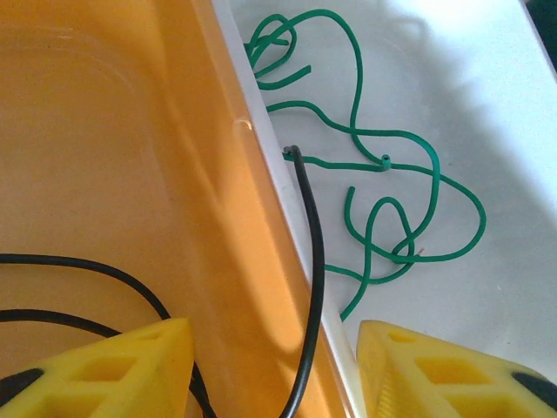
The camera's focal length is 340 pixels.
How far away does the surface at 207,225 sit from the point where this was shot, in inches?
5.3 in
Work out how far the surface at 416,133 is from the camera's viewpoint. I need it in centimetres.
20.7 cm
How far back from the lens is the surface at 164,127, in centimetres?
14.4 cm
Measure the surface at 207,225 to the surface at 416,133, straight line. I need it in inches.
5.7 in
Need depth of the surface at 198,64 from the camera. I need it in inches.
4.1 in
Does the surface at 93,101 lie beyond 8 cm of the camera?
yes
